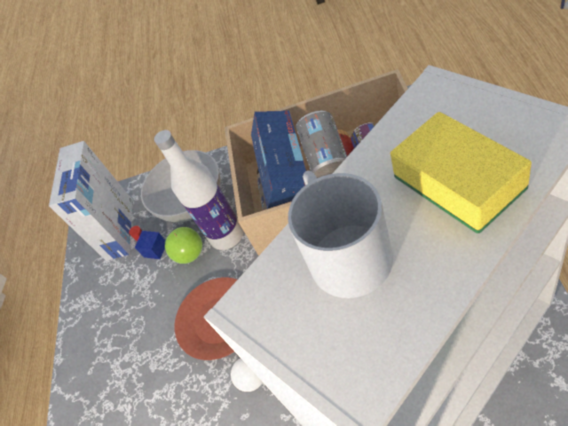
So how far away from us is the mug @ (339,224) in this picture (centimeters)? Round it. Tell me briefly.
Roughly 54 cm.
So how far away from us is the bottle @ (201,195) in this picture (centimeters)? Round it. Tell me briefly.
Roughly 97 cm.
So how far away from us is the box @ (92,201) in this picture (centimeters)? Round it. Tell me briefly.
Roughly 107 cm.
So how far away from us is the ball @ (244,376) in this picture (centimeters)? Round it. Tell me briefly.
Roughly 88 cm.
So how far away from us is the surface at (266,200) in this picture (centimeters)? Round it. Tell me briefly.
Roughly 102 cm.
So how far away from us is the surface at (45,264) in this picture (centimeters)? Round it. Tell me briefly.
Roughly 239 cm.
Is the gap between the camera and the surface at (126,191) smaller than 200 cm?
yes
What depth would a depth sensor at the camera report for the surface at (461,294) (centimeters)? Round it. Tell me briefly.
Maybe 47 cm.
